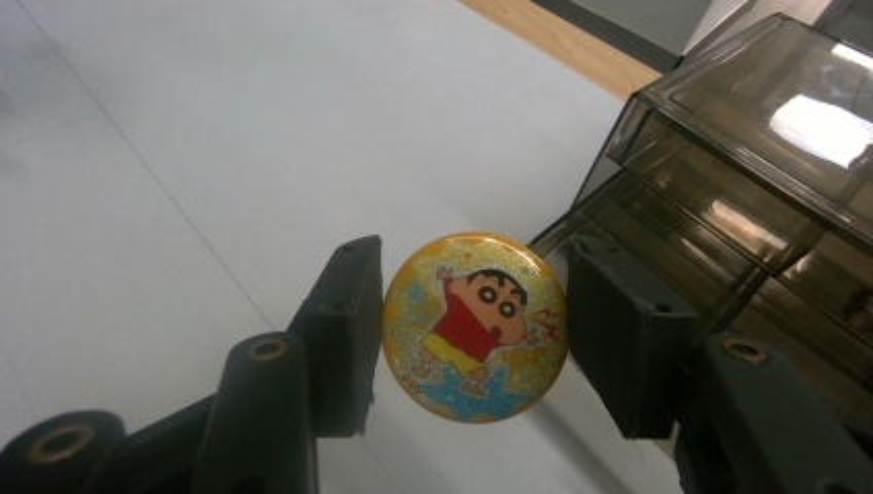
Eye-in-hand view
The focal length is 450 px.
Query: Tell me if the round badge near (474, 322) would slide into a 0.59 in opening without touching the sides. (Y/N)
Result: N
